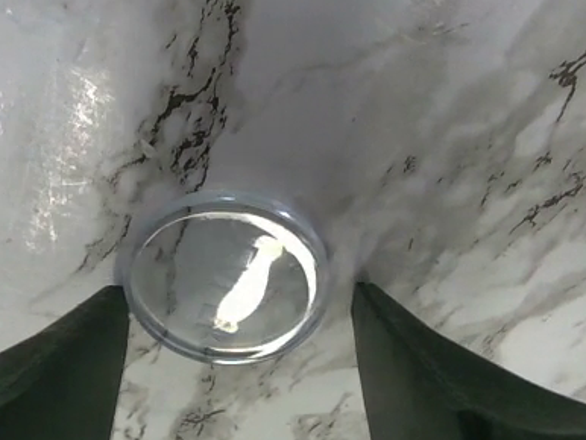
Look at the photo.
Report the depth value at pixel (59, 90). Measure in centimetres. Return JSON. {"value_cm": 12.2}
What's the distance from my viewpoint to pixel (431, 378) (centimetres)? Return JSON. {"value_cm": 8.8}
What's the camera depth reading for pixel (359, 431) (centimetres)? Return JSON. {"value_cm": 17.9}
